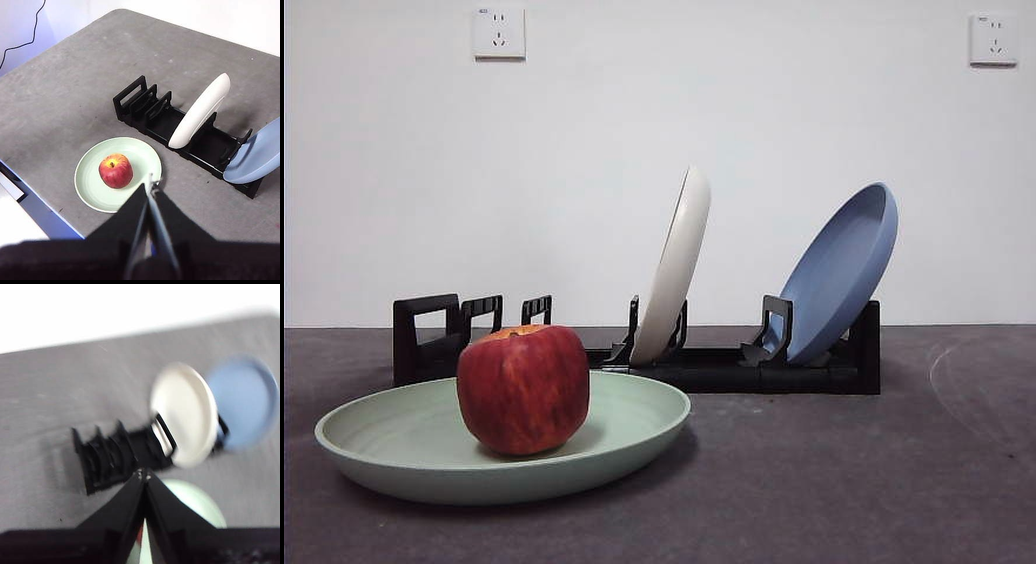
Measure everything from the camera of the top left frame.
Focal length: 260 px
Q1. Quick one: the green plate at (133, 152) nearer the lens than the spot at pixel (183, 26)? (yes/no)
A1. Yes.

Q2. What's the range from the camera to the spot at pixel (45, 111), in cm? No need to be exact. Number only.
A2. 78

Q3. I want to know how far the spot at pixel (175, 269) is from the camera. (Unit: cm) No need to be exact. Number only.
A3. 7

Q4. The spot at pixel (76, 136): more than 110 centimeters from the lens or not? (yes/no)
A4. No.

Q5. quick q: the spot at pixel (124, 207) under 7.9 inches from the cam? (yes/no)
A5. Yes.

